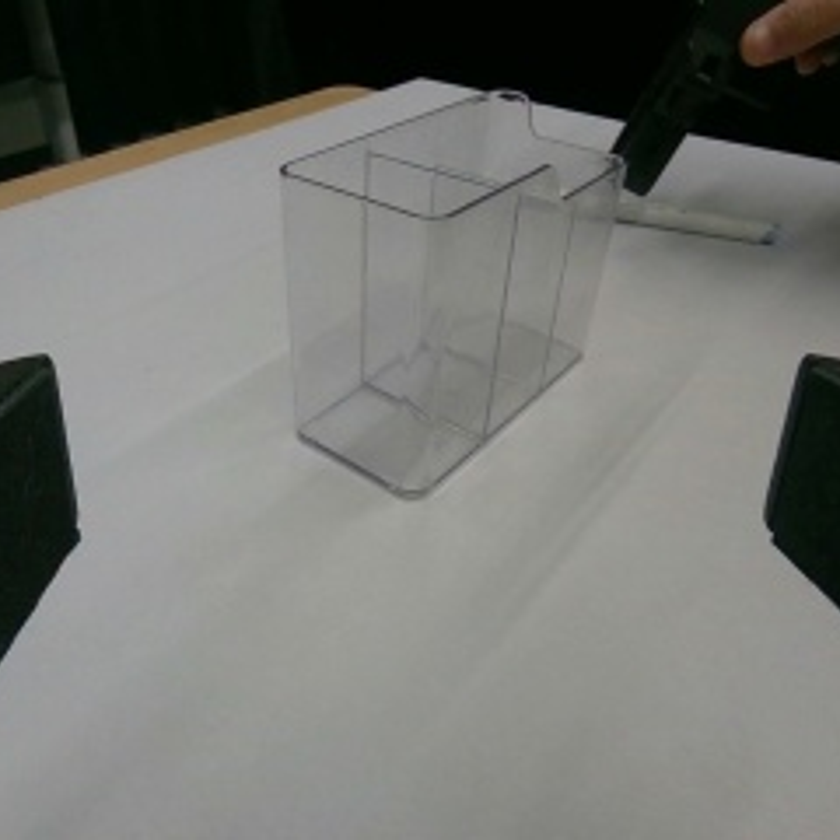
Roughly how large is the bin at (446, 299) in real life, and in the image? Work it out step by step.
True size ≈ 13.0 cm
Edge pixels: (445, 108), (468, 457)
Size in the image = sqrt((468 - 445)^2 + (457 - 108)^2) = 350 px
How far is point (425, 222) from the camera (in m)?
0.201
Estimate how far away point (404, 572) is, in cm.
23.5
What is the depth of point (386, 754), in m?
0.187
